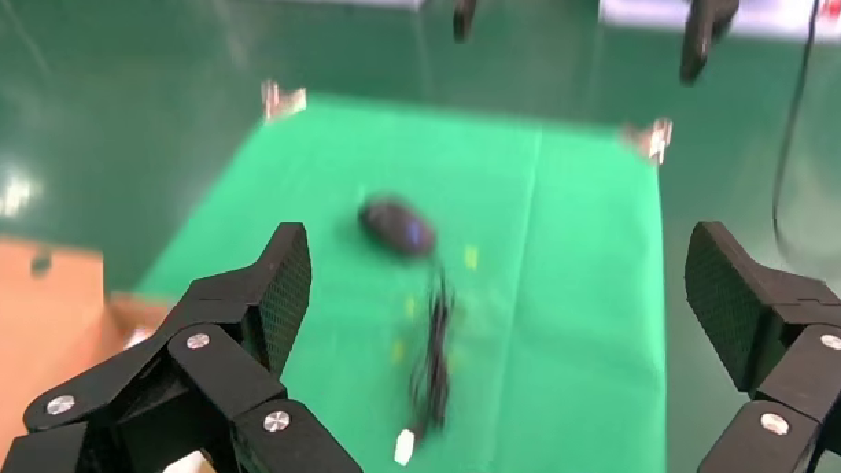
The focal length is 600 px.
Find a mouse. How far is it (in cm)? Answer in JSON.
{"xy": [395, 224], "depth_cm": 67.6}
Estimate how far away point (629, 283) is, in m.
0.656
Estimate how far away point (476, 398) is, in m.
0.560
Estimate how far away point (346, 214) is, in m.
0.728
